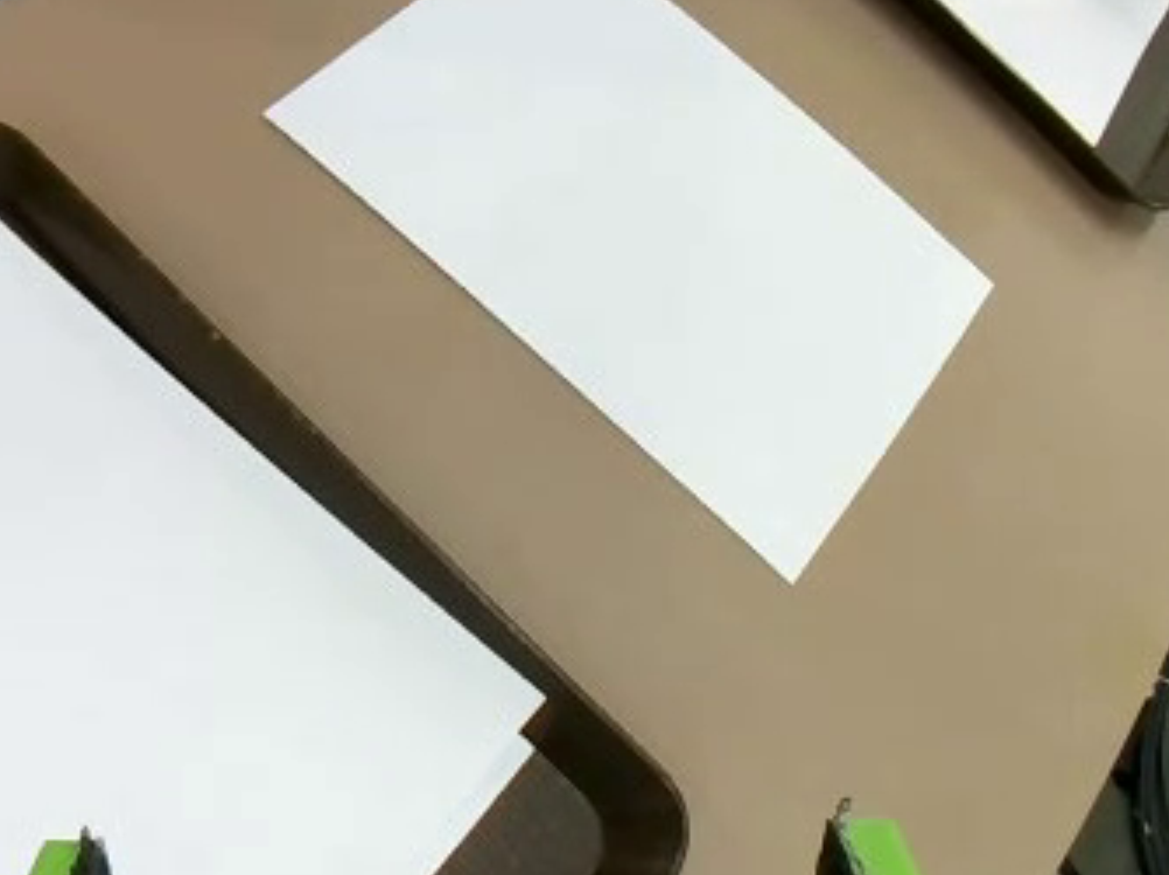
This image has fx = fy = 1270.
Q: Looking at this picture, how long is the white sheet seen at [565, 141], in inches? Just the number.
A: 11.6
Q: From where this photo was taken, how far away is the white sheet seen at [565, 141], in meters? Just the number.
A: 0.553
